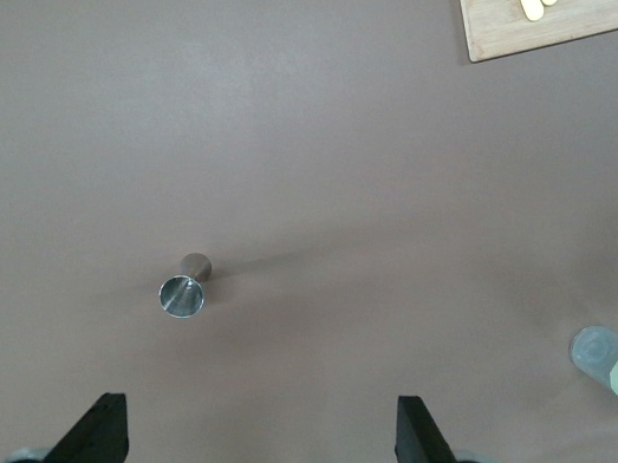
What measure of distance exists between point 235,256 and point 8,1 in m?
0.40

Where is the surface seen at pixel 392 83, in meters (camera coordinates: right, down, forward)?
(0.106, -0.189, 0.583)

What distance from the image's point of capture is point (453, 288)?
25.59 inches

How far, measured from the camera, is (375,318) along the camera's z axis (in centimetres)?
64.5

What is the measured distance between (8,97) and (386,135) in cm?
46.6

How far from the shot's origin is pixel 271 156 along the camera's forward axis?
0.58 m

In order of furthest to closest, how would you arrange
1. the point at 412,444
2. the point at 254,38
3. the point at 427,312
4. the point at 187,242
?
the point at 427,312
the point at 187,242
the point at 254,38
the point at 412,444

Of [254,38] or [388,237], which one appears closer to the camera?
[254,38]

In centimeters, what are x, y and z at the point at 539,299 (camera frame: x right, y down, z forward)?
(33.2, 9.8, 66.9)

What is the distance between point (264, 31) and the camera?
1.812 feet

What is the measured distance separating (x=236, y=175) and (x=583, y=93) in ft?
1.55

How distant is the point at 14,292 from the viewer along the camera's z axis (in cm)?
57.8

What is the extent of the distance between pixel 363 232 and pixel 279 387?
0.25 metres

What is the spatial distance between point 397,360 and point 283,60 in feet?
1.44

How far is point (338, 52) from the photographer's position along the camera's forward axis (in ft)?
1.86

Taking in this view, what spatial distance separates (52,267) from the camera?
1.893ft

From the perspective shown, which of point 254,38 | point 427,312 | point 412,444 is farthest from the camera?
point 427,312

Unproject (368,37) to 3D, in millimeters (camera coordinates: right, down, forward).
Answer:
(73, -242, 568)

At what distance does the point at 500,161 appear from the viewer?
0.62m

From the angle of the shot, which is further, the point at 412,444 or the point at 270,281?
the point at 270,281

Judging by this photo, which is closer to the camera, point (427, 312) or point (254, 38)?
point (254, 38)

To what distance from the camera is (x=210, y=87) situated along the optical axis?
0.56m

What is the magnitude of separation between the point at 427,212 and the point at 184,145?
12.97 inches
